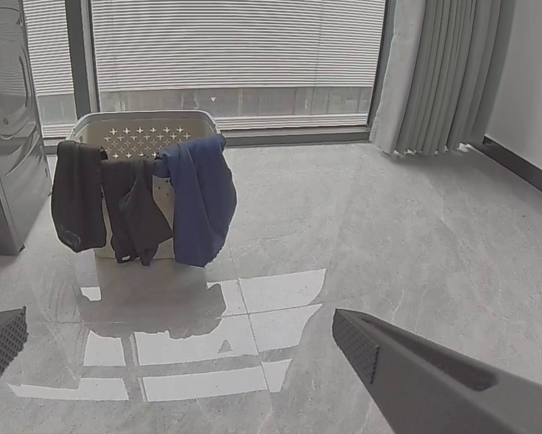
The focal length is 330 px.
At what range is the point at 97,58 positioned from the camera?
116.0 cm

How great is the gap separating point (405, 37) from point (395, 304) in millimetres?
1097

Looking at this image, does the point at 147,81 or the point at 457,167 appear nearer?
the point at 147,81

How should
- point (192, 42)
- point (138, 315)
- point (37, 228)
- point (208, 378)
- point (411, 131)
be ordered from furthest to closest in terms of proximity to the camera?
point (411, 131)
point (192, 42)
point (37, 228)
point (138, 315)
point (208, 378)

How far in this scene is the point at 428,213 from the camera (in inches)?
49.63

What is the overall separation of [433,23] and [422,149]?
58.9 centimetres

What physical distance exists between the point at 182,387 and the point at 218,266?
1.165 ft

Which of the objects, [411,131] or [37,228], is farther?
[411,131]

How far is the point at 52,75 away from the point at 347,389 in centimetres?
149.7

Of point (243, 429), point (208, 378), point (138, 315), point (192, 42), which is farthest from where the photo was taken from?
point (192, 42)

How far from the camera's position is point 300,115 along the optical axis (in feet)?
5.47

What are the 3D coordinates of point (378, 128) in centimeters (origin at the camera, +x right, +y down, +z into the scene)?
(53.8, -41.0, 160.9)

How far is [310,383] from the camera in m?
0.68

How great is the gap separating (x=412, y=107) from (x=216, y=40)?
0.94m

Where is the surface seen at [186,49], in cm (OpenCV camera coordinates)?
(-34.2, -72.2, 128.0)

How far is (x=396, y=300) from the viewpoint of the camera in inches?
35.11

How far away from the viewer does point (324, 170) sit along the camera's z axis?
4.730 ft

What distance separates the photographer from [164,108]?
1.41 meters

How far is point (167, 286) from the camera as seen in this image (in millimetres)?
817

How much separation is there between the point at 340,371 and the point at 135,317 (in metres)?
0.47

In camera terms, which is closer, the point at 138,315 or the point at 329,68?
the point at 138,315

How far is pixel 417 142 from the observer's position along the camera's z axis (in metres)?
1.59

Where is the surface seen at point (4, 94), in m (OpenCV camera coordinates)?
(-0.671, -0.295, 0.621)
